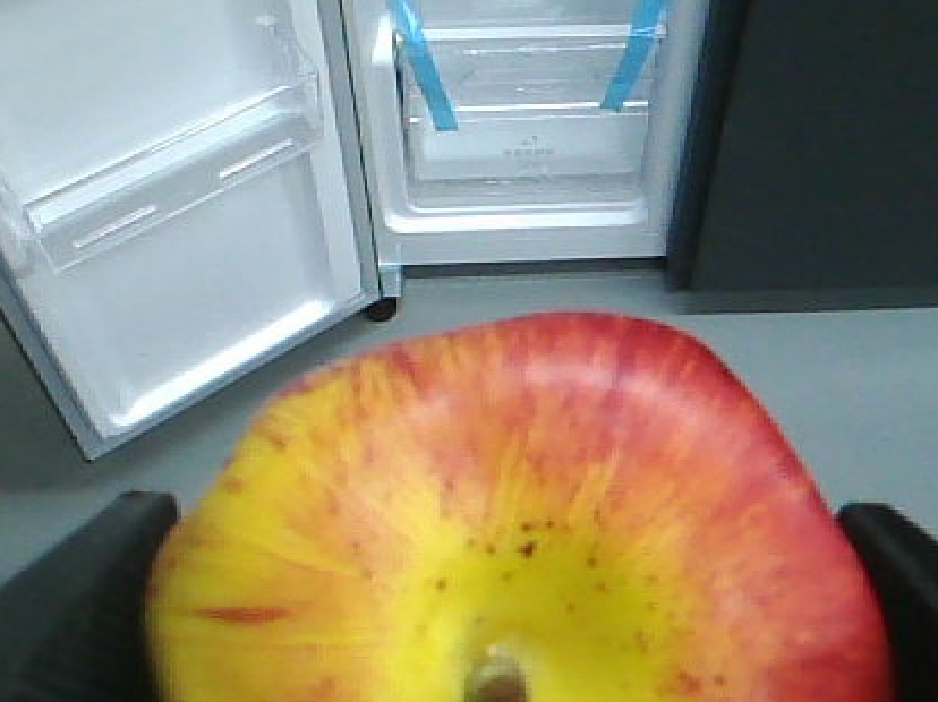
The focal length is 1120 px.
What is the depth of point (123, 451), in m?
1.281
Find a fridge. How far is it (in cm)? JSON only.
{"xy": [220, 62], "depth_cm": 97.7}
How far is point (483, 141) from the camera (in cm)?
132.0
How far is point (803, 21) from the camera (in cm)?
106.2
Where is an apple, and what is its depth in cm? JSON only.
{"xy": [510, 605], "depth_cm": 9.9}
